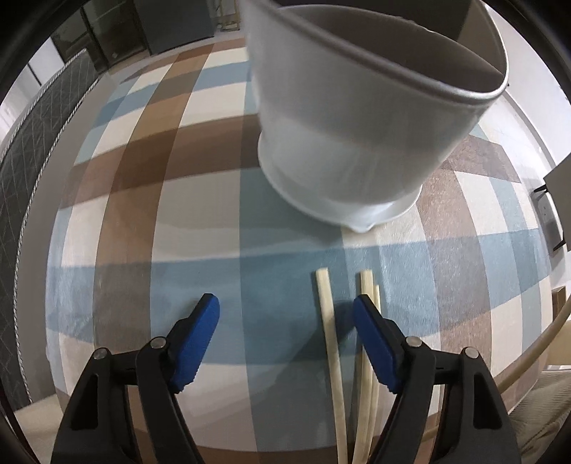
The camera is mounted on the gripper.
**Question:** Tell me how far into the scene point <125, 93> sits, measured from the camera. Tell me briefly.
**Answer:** Point <125, 93> sits about 20.7 cm away.

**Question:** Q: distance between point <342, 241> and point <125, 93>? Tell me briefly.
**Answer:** They're about 36.6 cm apart.

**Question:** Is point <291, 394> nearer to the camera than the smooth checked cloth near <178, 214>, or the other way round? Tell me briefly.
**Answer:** Should be point <291, 394>.

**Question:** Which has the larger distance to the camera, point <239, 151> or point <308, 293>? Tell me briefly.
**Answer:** Point <239, 151> is more distant.

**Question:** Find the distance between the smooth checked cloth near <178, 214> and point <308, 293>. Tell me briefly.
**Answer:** It comes to 10.0 cm.

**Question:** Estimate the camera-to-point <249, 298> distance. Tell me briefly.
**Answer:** Depth: 12.2 cm.

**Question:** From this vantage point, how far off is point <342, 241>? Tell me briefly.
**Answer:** 13.1 cm, roughly.

